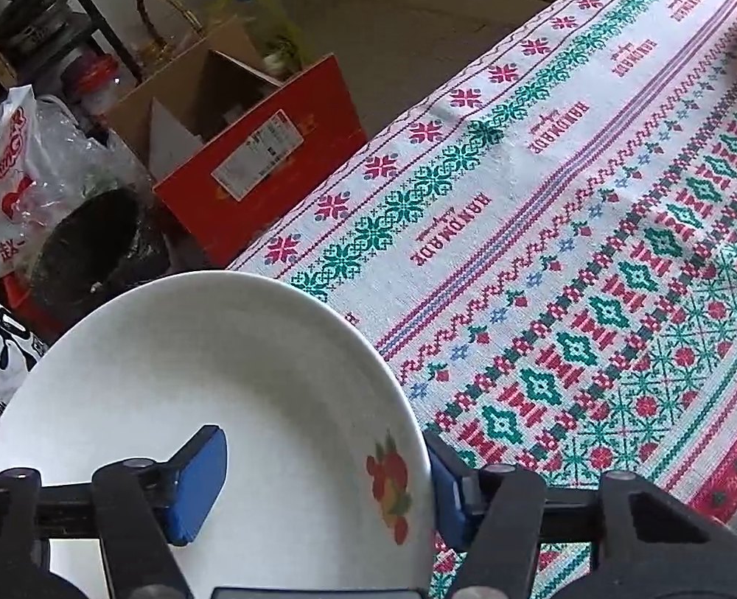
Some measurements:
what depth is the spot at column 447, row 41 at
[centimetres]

125.6

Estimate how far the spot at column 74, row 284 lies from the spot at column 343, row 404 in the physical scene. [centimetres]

89.1

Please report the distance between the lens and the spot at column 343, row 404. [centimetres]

14.7

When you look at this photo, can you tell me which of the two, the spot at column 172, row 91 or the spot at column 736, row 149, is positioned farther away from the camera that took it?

spot at column 172, row 91

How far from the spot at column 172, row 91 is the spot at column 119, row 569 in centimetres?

97.3

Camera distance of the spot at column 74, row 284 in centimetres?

87.6

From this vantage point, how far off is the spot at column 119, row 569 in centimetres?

5.9

